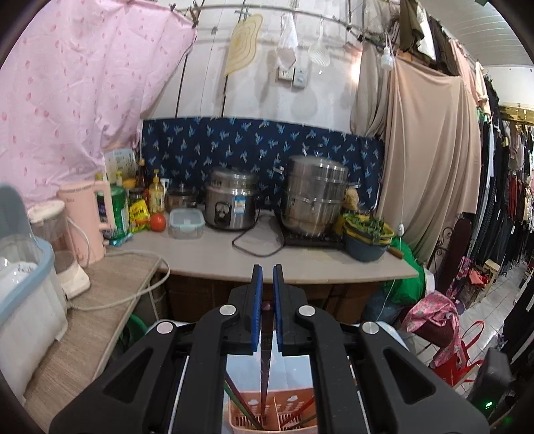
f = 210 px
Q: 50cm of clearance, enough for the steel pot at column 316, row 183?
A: yes
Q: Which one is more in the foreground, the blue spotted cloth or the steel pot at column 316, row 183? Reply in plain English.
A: Comparing the blue spotted cloth with the steel pot at column 316, row 183, the nearer to the camera is the steel pot.
